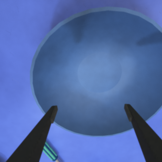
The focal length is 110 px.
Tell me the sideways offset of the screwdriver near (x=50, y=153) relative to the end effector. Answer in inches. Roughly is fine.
left 4 inches
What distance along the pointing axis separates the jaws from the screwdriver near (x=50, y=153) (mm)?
65 millimetres
